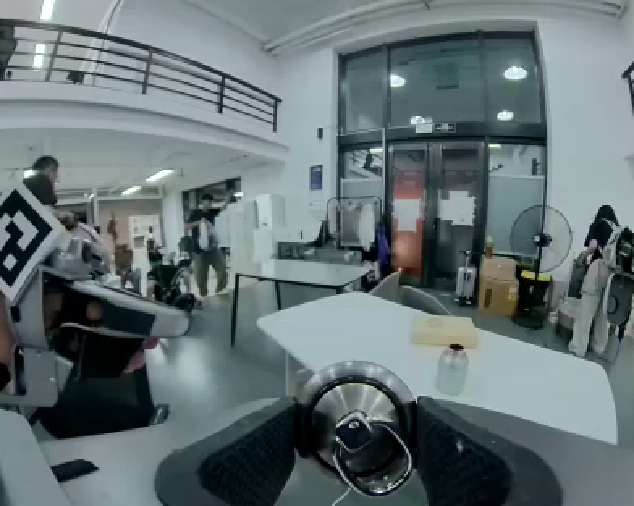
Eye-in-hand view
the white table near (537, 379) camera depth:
0.44 m
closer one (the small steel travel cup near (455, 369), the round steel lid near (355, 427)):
the round steel lid
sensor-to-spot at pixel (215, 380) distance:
1.82 m
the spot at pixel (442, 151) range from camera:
3.47 m
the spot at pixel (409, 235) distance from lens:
3.86 m
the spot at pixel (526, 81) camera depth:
2.55 m
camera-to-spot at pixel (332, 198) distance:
4.38 m
